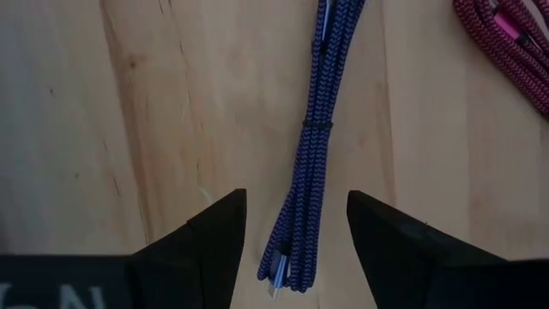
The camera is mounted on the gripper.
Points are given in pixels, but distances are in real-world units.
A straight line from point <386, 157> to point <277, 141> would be 64mm long.
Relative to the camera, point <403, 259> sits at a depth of 70mm.
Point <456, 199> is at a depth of 169mm.
